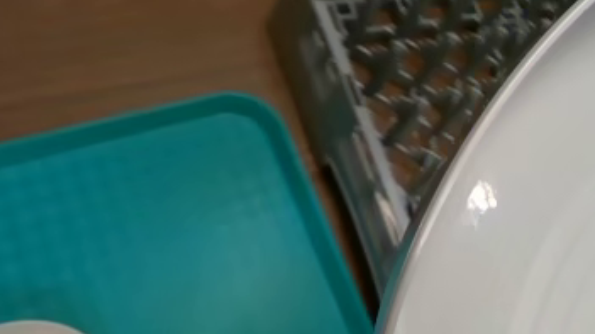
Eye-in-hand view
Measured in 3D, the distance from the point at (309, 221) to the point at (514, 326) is 36.2 centimeters.
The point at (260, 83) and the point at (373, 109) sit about 10.8 centimeters from each other.
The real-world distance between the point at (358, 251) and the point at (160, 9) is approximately 28.5 centimeters.
